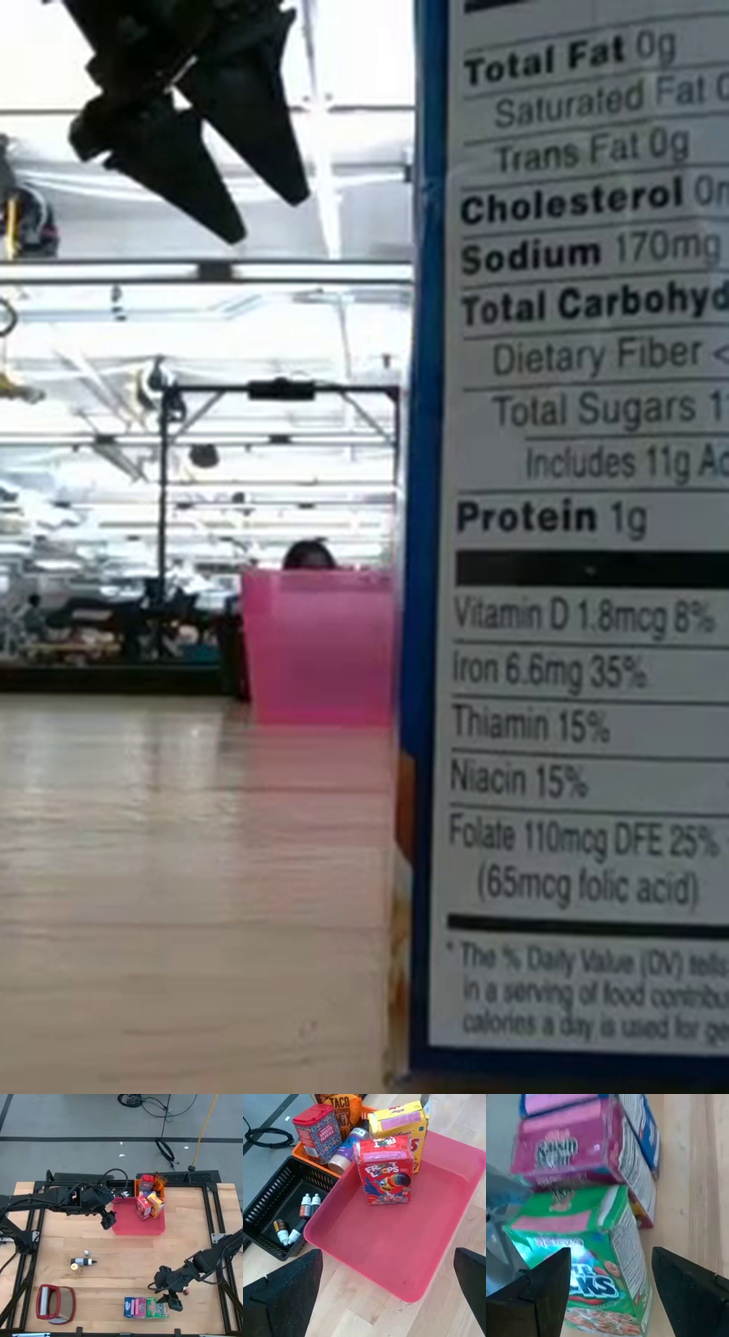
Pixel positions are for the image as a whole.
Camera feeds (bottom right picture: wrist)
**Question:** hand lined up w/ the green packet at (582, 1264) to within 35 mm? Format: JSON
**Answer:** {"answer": true}

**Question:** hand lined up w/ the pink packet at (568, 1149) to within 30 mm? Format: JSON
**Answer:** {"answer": false}

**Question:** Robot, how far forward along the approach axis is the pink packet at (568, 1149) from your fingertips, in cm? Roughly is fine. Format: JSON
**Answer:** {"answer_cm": 3}

